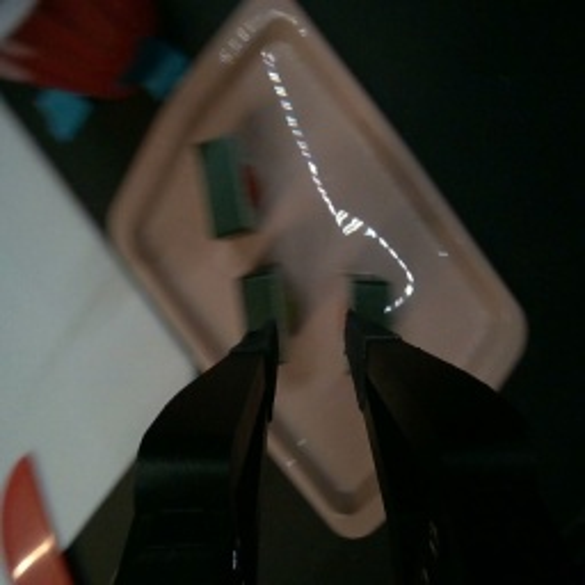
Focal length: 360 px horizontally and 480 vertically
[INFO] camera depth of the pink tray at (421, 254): 20.6 cm
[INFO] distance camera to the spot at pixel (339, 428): 21.7 cm
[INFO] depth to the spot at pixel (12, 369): 22.8 cm
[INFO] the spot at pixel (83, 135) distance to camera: 21.3 cm
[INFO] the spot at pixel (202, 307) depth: 21.6 cm
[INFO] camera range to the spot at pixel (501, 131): 19.9 cm
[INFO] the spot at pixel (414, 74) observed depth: 19.9 cm
